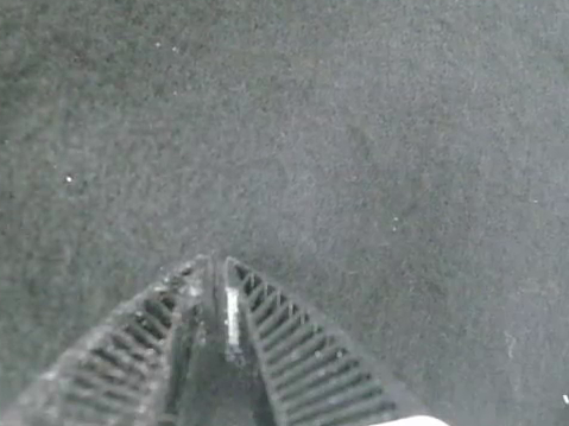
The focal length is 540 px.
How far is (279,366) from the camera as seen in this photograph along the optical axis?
0.320 feet

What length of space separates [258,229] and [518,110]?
10.8 cm

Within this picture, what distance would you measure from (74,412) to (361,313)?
97 millimetres

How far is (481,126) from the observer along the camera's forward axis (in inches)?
7.47

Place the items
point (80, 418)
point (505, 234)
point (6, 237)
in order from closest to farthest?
point (80, 418), point (6, 237), point (505, 234)

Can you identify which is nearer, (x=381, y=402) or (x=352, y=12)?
(x=381, y=402)

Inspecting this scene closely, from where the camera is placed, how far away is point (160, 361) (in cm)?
9.6

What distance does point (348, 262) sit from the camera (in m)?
0.16

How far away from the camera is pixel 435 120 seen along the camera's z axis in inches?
7.20

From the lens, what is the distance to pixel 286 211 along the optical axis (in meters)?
0.16

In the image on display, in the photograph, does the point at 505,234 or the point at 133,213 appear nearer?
the point at 133,213

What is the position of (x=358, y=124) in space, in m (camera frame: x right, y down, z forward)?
(0.023, -0.028, 0.172)

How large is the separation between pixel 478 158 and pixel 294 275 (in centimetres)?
7.9

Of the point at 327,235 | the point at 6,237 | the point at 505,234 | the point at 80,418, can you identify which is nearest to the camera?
the point at 80,418

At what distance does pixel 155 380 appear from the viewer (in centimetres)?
9.2

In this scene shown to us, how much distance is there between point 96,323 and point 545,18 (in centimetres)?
19.2

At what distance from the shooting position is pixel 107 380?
0.297 feet

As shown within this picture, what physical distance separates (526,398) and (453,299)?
42 mm

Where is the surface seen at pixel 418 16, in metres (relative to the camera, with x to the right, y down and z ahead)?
(0.046, -0.067, 0.186)

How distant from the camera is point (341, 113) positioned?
0.17 metres

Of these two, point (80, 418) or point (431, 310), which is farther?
point (431, 310)

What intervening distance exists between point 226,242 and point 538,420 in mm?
120

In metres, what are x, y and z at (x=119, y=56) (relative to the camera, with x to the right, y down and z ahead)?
(-0.045, -0.043, 0.146)
